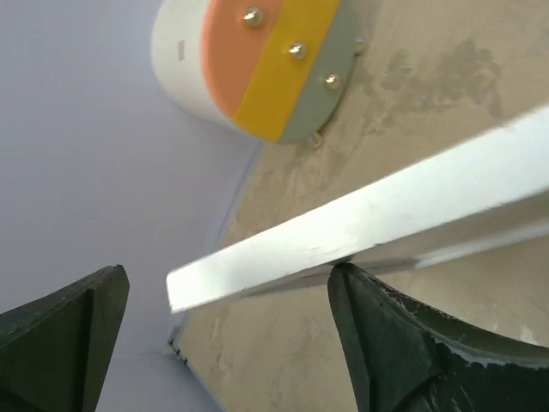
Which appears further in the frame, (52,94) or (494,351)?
(52,94)

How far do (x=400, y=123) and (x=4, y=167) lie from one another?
518 mm

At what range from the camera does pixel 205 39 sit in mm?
397

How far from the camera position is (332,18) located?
487 mm

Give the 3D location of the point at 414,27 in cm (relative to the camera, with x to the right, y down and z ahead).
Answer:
(19.0, -24.2, 51.7)

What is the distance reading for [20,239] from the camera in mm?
485

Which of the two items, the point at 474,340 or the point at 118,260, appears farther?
the point at 118,260

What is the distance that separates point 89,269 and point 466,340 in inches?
23.30

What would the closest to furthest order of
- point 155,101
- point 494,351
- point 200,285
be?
point 494,351
point 200,285
point 155,101

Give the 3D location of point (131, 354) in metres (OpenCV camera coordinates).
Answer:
(-0.264, 0.275, 0.659)

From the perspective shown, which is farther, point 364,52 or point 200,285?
point 364,52

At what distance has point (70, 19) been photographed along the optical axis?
0.44m

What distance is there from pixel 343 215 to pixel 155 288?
1.937ft

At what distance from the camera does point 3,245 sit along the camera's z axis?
0.47m

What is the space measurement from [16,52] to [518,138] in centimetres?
52.0

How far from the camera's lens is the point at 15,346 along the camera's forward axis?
7.3cm

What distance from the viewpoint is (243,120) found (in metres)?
0.46

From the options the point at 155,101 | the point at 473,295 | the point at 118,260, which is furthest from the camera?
the point at 118,260

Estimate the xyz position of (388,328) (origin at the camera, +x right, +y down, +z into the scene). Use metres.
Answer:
(0.030, 0.032, 0.098)

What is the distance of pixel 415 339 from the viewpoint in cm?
8.2

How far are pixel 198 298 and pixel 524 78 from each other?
429 millimetres

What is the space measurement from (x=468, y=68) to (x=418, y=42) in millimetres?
84

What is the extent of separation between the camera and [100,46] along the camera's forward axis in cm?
47.4
